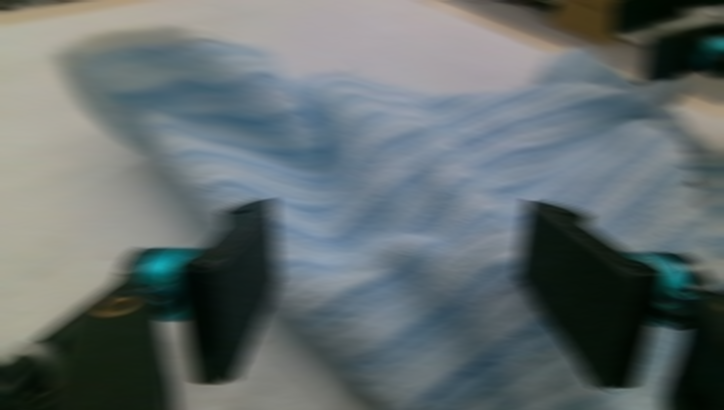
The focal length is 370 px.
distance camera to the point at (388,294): 108 millimeters
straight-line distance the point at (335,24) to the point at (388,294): 302 millimeters
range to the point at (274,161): 170 millimeters
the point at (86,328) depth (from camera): 56 millimeters
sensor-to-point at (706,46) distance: 187 millimeters
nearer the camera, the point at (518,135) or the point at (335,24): the point at (518,135)
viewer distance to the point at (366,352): 97 millimeters
